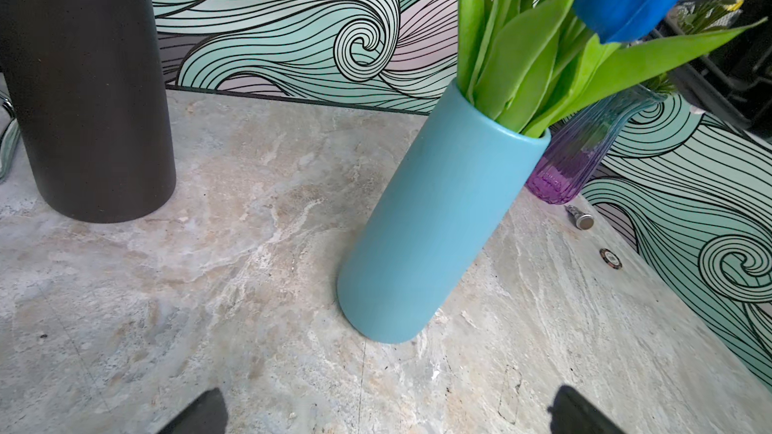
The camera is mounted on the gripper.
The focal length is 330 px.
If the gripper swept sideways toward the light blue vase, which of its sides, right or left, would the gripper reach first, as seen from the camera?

Left

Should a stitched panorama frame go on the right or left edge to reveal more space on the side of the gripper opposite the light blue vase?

Left

